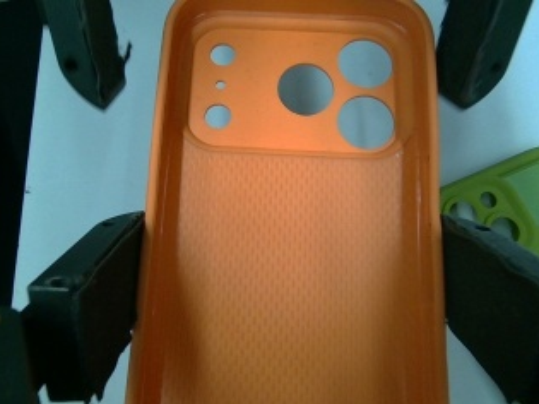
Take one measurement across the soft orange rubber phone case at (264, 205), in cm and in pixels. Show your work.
Physical size ≈ 6.6 cm
Opposite edges: (146, 205), (437, 205)
Size in pixels = 437 − 146 = 291 px
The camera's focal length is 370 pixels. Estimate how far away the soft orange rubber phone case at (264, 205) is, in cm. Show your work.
Depth = focal length × physical size / size in pixels = 370 × 6.6 / 291 = 8.4 cm
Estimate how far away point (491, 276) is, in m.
0.07
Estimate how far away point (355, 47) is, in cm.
19.6
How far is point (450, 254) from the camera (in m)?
0.08
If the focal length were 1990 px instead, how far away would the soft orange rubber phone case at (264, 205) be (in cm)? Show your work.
Depth = focal length × physical size / size in pixels = 1990 × 6.6 / 291 = 45.1 cm
